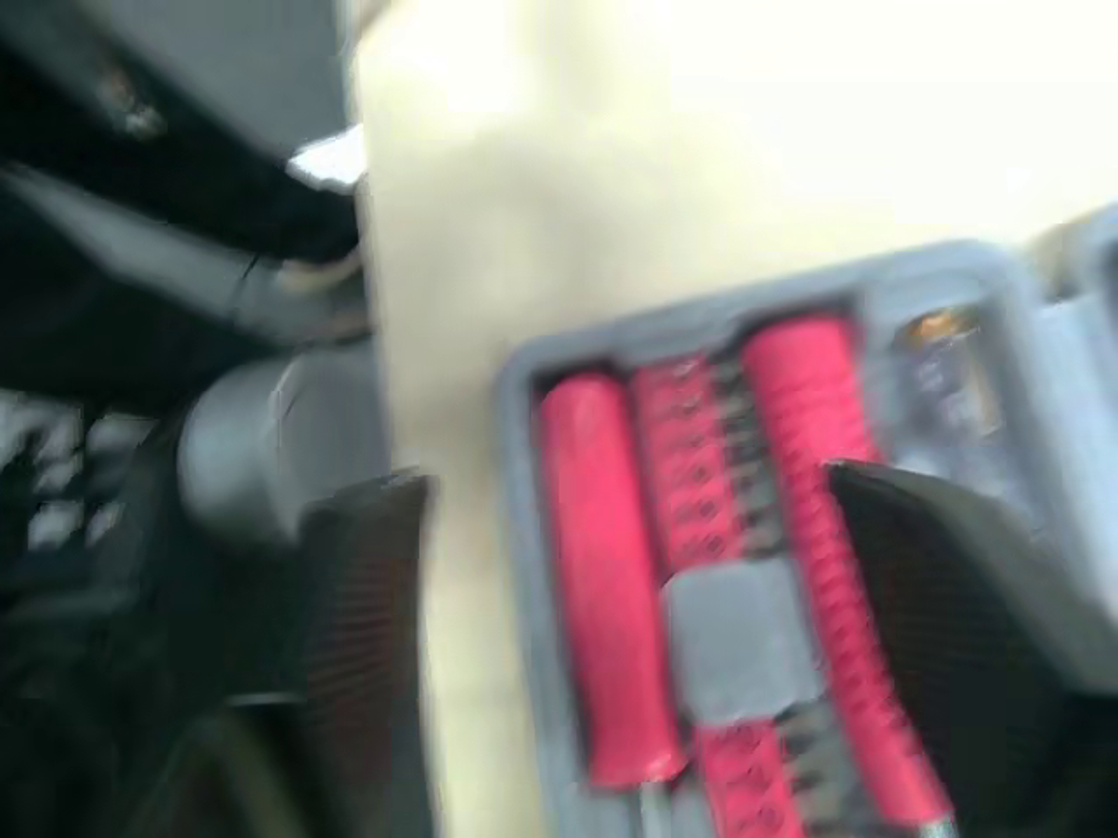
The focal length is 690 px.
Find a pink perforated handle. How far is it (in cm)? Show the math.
Location: (600, 531)
Edge pixels: (574, 375), (640, 782)
Size in pixels = √((640 − 574)² + (782 − 375)²) = 412 px
Real size ≈ 8.9 cm
Depth = focal length × real size ÷ size in pixels = 690 × 8.9 ÷ 412 = 14.9 cm
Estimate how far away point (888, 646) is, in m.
0.087
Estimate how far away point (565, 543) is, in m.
0.157
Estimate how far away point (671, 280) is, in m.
0.182
